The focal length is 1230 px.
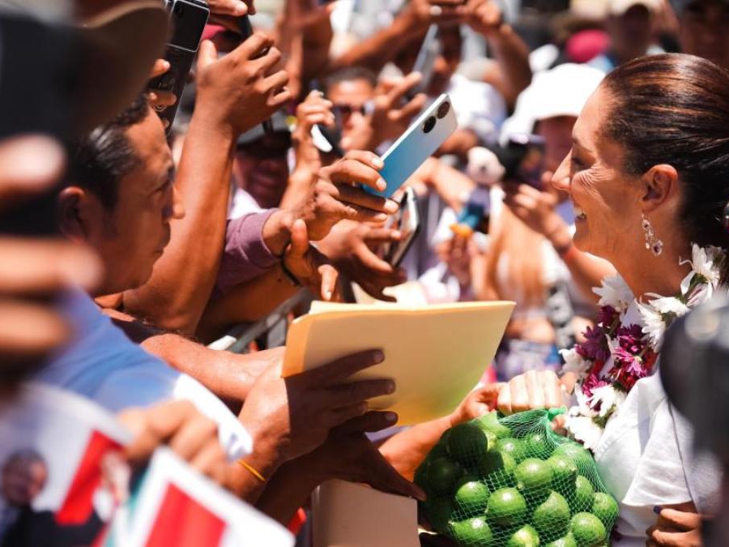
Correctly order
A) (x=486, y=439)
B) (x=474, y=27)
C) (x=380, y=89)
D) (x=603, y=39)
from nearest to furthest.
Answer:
(x=486, y=439) < (x=380, y=89) < (x=474, y=27) < (x=603, y=39)

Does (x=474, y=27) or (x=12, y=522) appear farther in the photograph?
(x=474, y=27)

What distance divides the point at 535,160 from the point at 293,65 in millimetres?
976

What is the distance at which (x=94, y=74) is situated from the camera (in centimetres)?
126

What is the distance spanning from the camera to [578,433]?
8.33 ft

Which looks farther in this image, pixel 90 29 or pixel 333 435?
pixel 333 435

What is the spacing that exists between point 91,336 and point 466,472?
110 cm

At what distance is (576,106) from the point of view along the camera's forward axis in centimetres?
451

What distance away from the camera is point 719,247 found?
8.35ft

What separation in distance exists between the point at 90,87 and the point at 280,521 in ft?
4.18

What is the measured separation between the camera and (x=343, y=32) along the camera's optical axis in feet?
20.4

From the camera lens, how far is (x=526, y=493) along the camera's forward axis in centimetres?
236

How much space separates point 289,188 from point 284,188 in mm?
497

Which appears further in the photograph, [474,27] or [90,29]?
[474,27]

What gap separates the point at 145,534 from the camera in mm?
1363

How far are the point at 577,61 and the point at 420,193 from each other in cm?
215

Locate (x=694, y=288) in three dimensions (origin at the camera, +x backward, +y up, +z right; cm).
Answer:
(-250, -3, 67)

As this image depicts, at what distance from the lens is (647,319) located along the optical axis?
8.33 feet

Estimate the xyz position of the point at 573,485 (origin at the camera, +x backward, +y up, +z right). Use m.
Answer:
(-2.37, -0.41, 0.40)

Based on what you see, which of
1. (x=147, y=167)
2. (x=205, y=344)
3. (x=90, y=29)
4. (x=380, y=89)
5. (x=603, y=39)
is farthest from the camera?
(x=603, y=39)

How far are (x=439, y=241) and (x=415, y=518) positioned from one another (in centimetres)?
244

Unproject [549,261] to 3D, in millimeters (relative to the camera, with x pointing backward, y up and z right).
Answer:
(-4337, 43, 654)

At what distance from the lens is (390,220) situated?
3.74 meters
